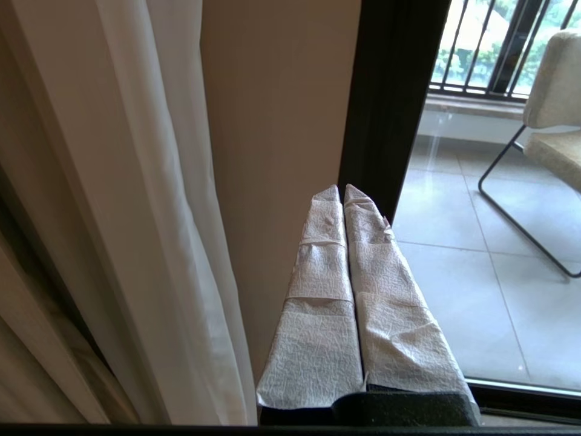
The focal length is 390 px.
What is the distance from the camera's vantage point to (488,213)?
1.843 metres

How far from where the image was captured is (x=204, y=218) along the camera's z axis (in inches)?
17.05

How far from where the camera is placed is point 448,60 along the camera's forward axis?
2094 millimetres

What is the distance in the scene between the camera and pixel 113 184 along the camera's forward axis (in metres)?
0.367

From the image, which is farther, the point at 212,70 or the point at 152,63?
the point at 212,70

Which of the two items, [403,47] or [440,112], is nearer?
[403,47]

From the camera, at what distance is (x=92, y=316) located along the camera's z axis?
603mm

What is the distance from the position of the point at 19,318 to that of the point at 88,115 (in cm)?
35.3

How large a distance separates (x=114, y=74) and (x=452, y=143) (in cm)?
225.4

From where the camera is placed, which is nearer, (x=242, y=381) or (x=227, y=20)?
(x=227, y=20)

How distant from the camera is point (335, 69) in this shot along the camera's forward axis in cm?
46.1

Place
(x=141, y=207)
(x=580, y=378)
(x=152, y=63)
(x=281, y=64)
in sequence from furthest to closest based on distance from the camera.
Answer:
1. (x=580, y=378)
2. (x=281, y=64)
3. (x=141, y=207)
4. (x=152, y=63)

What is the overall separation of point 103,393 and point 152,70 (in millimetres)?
623

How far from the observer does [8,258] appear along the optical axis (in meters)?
0.439

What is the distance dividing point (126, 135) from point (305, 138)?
248 millimetres

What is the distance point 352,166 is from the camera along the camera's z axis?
629mm

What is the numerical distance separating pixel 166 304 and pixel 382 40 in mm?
429

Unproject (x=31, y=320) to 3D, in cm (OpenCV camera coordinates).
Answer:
(-33.6, 13.3, 52.3)

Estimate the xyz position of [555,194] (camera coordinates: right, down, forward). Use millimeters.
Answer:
(1351, -121, 1945)

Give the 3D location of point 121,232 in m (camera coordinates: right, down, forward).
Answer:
(-0.169, 0.015, 0.404)

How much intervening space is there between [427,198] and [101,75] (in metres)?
1.798

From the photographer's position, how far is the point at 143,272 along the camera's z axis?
44.1 centimetres

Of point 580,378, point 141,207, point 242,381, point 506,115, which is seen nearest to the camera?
point 141,207
